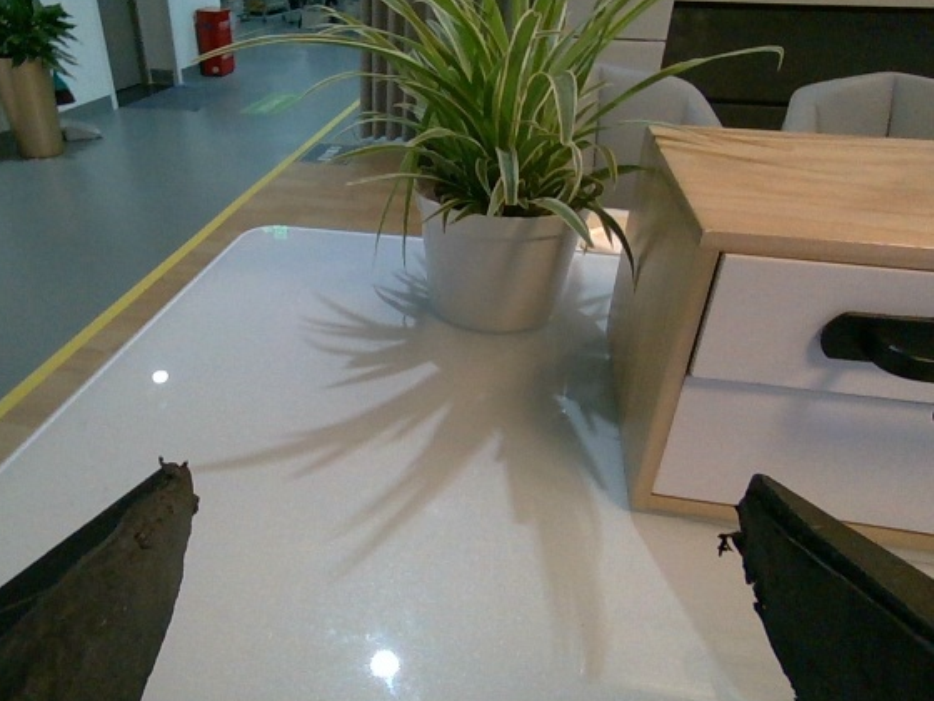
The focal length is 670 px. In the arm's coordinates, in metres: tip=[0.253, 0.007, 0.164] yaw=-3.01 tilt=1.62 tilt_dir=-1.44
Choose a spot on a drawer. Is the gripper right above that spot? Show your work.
Drawer: pixel (778, 322)
Where the gripper would land: below the picture
Offset right in the picture ≈ 0.205 m
Offset up in the picture ≈ 0.256 m
Picture right, in the arm's axes = (cos(yaw), sin(yaw)) = (cos(-3.01), sin(-3.01)) = (-0.991, -0.131)
Picture up, in the arm's axes = (-sin(yaw), cos(yaw)) = (0.131, -0.991)
Move = offset right × picture right + offset up × picture up = 0.205 × (-0.991, -0.131) + 0.256 × (0.131, -0.991) = (-0.170, -0.281) m
New position = tip + move = (0.253, 0.007) + (-0.170, -0.281) = (0.083, -0.274) m
Distance to move = √((-0.170)² + (-0.281)²) = 0.328 m
Lined up (within 0.02 m)? 0.328 ≥ 0.02, so no
